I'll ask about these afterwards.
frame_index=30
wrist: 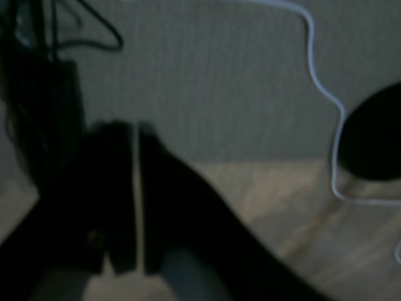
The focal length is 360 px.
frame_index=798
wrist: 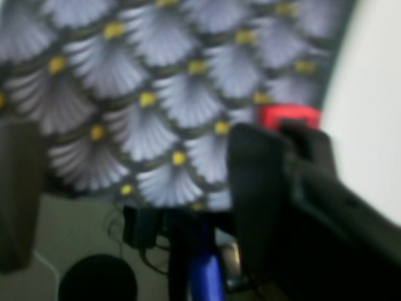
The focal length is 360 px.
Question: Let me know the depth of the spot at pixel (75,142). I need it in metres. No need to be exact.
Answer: 0.14 meters

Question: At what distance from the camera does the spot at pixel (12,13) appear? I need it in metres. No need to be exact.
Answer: 0.12 meters

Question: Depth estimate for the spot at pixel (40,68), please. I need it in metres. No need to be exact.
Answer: 0.13 meters

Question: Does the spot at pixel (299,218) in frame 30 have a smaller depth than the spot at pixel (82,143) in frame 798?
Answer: no

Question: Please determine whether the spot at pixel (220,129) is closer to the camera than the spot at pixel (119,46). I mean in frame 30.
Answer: no

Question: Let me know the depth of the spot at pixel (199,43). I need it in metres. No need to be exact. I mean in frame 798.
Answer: 0.15 meters

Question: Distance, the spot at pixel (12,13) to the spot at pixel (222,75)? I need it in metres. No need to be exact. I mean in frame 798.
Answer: 0.09 meters

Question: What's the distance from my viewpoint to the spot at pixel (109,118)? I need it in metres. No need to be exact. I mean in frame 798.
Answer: 0.14 meters

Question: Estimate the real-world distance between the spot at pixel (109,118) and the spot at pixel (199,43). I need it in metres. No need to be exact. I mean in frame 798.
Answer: 0.05 meters

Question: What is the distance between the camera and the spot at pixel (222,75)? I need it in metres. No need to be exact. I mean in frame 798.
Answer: 0.16 meters

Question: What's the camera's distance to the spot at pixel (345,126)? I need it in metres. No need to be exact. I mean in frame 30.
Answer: 0.76 meters

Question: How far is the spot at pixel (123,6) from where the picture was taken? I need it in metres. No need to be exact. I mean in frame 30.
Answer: 0.55 meters

